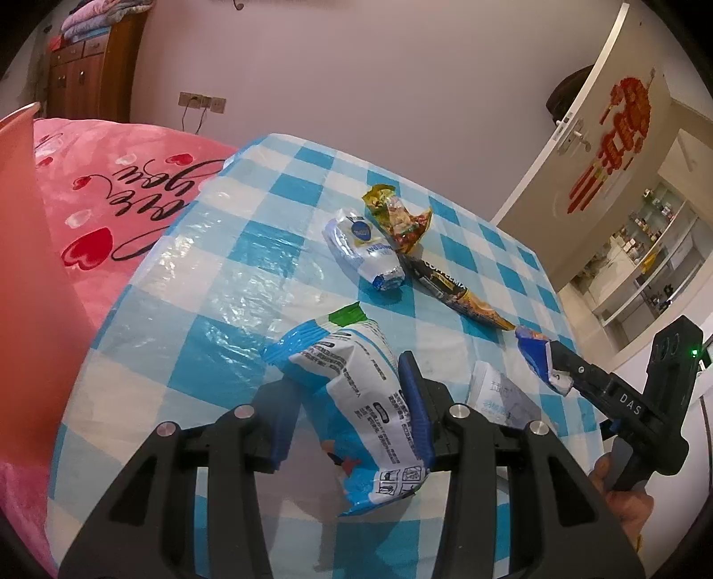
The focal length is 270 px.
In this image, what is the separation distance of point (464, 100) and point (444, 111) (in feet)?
0.416

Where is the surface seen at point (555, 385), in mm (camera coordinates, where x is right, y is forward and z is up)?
(151, 153, -70)

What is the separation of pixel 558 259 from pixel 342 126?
4.835 ft

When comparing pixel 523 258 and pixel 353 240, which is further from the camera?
pixel 523 258

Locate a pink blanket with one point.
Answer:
[112, 209]

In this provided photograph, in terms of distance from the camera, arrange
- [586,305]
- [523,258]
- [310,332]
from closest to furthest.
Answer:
1. [310,332]
2. [523,258]
3. [586,305]

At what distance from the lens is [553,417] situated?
227 mm

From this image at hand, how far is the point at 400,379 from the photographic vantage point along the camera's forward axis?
10.3 centimetres

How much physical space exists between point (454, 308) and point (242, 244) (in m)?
0.214

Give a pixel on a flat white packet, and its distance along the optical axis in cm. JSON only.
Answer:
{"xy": [499, 392], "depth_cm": 19.8}

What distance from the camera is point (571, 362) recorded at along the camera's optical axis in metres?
0.155

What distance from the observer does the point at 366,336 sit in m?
0.104

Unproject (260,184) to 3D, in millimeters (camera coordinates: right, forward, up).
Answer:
(-104, 282, 122)

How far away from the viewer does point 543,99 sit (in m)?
0.885

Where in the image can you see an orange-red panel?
(31, 276)

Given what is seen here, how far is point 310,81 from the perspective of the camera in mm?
1055

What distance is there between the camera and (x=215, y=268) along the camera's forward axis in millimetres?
192

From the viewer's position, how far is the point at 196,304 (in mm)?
168

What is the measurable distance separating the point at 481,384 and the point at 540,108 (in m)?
1.537

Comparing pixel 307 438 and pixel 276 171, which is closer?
pixel 307 438
